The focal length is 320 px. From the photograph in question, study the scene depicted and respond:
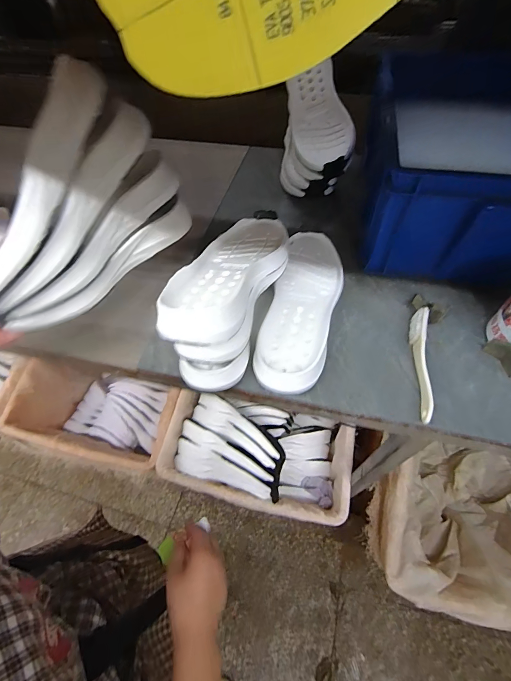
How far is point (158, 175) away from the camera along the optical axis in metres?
0.415

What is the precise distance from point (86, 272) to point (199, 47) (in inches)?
11.57

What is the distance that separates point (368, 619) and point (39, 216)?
133.3cm

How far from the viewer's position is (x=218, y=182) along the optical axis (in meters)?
0.691

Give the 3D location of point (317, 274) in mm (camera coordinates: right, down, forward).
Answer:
(97, -103, 502)

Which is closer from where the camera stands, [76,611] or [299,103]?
[76,611]

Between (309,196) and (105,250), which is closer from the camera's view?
(105,250)

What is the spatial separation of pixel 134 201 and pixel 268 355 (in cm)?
25.8

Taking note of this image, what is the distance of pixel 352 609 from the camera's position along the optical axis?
3.316 feet

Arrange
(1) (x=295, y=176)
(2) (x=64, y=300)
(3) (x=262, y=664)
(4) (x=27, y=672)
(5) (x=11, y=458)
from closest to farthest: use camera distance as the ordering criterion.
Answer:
(4) (x=27, y=672), (2) (x=64, y=300), (1) (x=295, y=176), (3) (x=262, y=664), (5) (x=11, y=458)

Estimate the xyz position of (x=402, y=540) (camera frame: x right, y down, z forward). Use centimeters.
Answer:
(31.3, 42.8, 68.6)

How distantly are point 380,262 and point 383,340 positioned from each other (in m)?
0.131

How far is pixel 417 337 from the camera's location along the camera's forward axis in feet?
1.401

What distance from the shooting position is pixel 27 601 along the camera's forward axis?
240 millimetres

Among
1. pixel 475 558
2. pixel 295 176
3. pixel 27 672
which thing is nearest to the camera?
pixel 27 672

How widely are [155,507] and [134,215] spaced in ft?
3.747

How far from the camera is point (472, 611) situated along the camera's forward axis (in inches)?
25.17

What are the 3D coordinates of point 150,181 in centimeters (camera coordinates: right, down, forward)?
(-13.4, -20.3, 41.0)

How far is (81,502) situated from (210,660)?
115.2 centimetres

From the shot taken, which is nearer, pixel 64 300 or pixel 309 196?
pixel 64 300

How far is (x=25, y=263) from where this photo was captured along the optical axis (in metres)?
0.328

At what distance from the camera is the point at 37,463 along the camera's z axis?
4.298 feet

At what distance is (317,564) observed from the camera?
108.2cm
